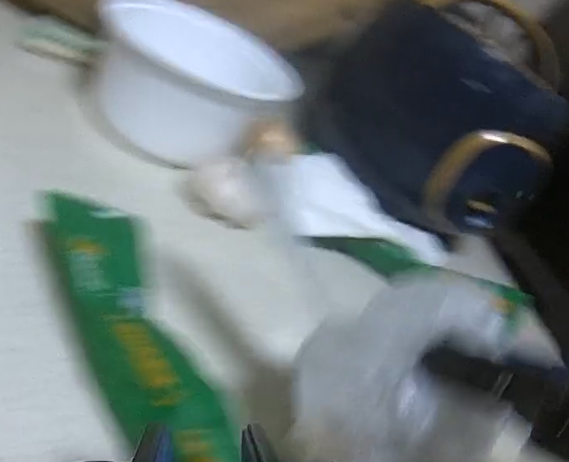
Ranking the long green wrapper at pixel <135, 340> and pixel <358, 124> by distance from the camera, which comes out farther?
Farther: pixel <358, 124>
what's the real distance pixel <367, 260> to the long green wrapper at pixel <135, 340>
I'd say 25.2 centimeters.
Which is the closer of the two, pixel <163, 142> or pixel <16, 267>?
I'd say pixel <16, 267>.
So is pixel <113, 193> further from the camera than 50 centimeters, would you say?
No.
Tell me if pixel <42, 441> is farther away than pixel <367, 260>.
No.
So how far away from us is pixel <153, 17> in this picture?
The camera is 44.1 centimeters from pixel <153, 17>.
